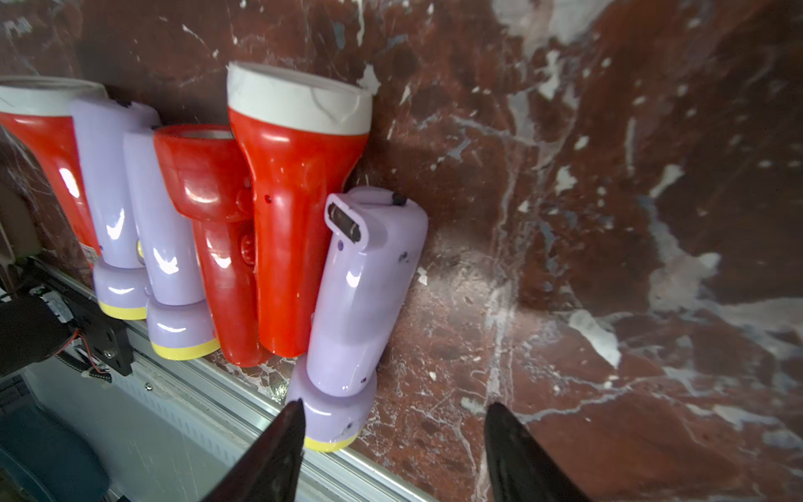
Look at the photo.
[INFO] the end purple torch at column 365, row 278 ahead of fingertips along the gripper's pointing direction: 1 in
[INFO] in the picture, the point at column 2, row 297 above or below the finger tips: Above
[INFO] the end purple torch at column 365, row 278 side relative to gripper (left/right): Left
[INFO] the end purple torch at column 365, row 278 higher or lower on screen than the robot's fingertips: Higher
